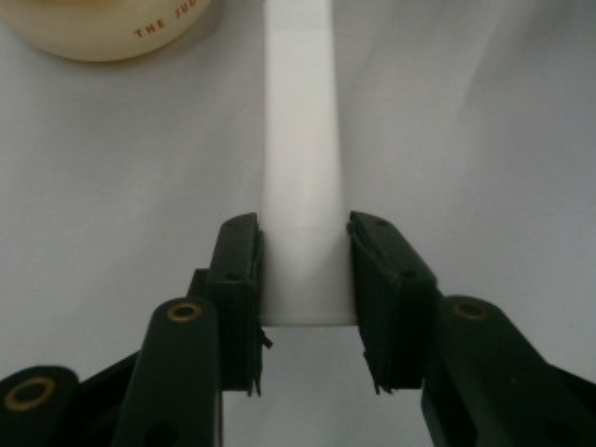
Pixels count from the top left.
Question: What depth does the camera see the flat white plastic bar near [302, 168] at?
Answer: 3.4 in

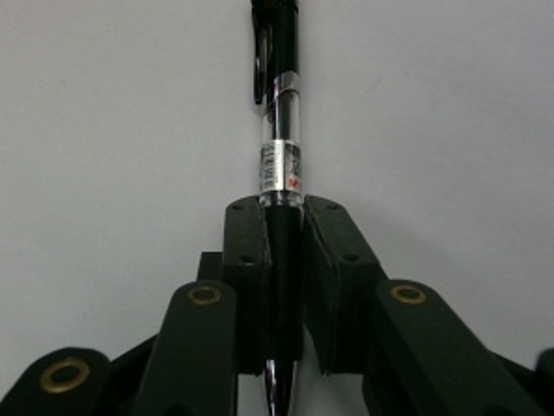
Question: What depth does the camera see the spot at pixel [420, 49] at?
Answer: 5.3 in

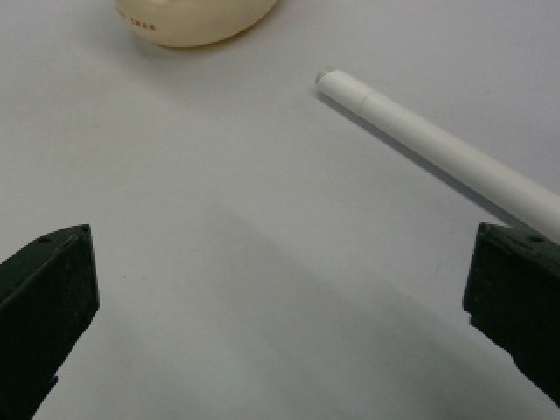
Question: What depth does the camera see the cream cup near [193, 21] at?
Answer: 7.5 in

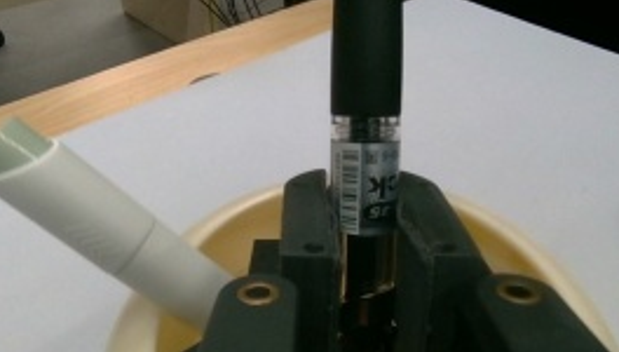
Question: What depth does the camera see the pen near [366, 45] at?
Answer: 3.3 in

